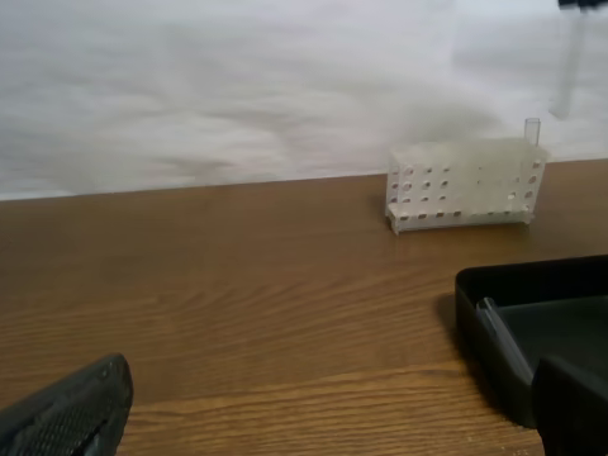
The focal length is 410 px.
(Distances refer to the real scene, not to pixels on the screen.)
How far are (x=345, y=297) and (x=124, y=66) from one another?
411 mm

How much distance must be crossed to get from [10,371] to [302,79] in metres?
0.46

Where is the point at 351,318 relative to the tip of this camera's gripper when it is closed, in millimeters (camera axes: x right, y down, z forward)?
(37, 45, 267)

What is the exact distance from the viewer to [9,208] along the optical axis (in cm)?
58.6

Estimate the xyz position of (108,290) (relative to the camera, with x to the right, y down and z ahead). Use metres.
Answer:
(-0.192, 0.062, 0.416)

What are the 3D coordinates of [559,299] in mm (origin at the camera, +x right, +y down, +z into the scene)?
(238, 67, 365)

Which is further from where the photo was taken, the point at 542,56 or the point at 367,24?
the point at 542,56

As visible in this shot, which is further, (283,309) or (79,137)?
(79,137)

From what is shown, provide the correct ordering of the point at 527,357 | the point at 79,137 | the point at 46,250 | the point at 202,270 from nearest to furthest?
the point at 527,357 < the point at 202,270 < the point at 46,250 < the point at 79,137

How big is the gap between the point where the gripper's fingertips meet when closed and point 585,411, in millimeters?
52

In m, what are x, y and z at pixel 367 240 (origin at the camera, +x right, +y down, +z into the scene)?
(0.076, 0.014, 0.479)

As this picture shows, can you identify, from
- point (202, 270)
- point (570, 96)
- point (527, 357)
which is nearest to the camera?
point (527, 357)

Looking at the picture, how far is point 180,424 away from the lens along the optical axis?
28.1 centimetres

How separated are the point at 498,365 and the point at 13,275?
0.47 meters

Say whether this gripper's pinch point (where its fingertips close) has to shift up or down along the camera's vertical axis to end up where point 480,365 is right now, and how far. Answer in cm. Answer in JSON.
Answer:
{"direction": "down", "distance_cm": 7.1}

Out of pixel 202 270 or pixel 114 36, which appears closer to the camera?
pixel 202 270

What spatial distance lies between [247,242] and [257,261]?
0.04 m

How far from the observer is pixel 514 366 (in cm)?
26.2

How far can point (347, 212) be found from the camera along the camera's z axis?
1.776 ft

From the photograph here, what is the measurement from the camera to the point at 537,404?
90mm

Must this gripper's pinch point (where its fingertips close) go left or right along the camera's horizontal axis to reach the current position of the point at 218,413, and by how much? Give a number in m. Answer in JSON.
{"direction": "left", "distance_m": 0.065}

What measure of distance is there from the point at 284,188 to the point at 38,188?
350 mm

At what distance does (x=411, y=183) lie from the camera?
0.46m

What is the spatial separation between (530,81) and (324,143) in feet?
1.07

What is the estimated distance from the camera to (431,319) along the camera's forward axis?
35.9 cm

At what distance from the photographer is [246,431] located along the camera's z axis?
27.4cm

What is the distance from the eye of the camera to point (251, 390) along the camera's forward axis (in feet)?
0.99
